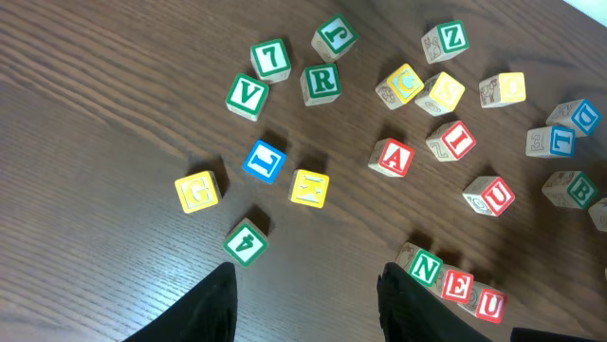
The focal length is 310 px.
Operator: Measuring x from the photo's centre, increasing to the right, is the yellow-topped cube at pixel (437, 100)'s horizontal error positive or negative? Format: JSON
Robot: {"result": "positive"}
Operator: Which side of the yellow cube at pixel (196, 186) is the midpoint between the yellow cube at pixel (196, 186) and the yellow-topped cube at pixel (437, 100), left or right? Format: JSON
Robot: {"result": "right"}
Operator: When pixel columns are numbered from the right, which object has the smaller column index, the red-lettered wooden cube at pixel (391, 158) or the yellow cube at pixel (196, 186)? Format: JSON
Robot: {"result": "the red-lettered wooden cube"}
